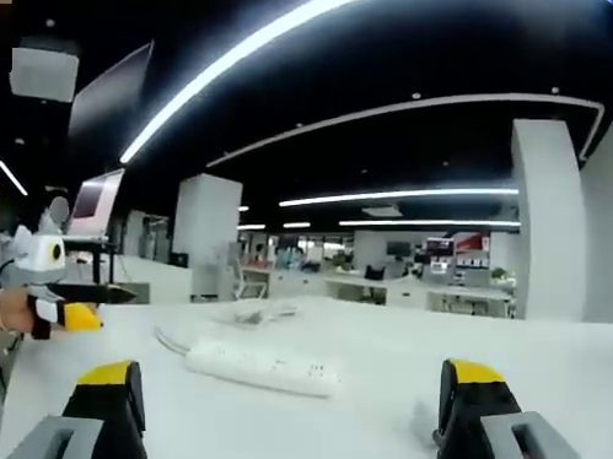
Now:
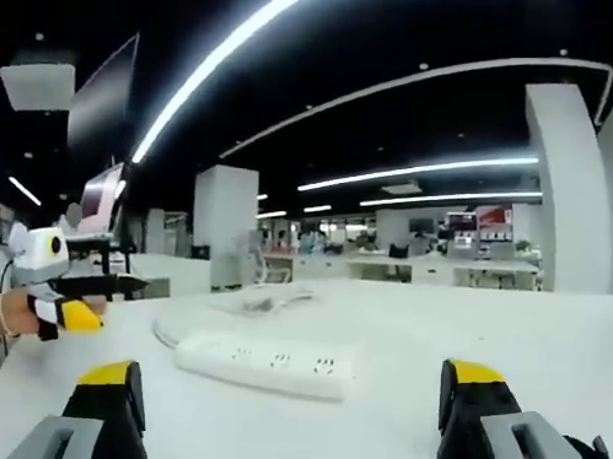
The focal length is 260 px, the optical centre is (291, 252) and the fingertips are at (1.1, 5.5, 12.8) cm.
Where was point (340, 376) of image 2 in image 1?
[330, 379]
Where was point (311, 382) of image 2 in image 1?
[307, 383]
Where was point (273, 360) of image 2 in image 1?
[274, 364]
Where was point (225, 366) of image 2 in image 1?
[234, 369]
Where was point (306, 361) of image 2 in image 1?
[301, 366]
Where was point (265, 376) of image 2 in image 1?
[269, 377]
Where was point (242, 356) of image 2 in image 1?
[247, 361]
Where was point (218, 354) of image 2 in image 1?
[224, 359]
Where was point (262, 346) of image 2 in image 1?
[263, 353]
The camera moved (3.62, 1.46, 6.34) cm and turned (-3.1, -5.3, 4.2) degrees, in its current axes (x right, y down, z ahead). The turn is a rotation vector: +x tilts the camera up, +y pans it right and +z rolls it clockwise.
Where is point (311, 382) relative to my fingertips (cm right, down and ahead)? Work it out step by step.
Same point in image 1: (307, 383)
Lens distortion: large, but it mostly cancels out here
Without the rotation = (307, 383) rotated by (3.1, 5.3, -4.2) degrees = (340, 365)
Shift in x = 340 - 311 = 29 px
Pixels from centre = 340 - 291 = 49 px
Depth = (focal length × move right - pixels from centre × move ahead) / shift = (260 × 3.62 - 49 × 6.34) / 29 = (941.2 - 310.66) / 29 = 630.54 / 29 = 21.7 cm
Right of the camera ≈ 1.8 cm
Down from the camera ≈ 11.9 cm
From the fingertips = (right, down, depth) - fingertips = (1.8, 11.9, 21.7) - (1.1, 5.5, 12.8) = (0.7, 6.4, 8.9) cm
Between the fingers? no
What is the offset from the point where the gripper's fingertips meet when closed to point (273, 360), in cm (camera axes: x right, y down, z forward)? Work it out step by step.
Same point in image 1: (274, 364)
Lens distortion: small
Without the rotation = (274, 364) rotated by (3.1, 5.3, -4.2) degrees = (306, 348)
Shift in x = 306 - 273 = 33 px
Pixels from centre = 306 - 291 = 15 px
Depth = (focal length × move right - pixels from centre × move ahead) / shift = (260 × 3.62 - 15 × 6.34) / 33 = (941.2 - 95.1) / 33 = 846.1 / 33 = 25.6 cm
Right of the camera ≈ -1.9 cm
Down from the camera ≈ 11.3 cm
From the fingertips = (right, down, depth) - fingertips = (-1.9, 11.3, 25.6) - (1.1, 5.5, 12.8) = (-3.0, 5.8, 12.8) cm
Between the fingers? no
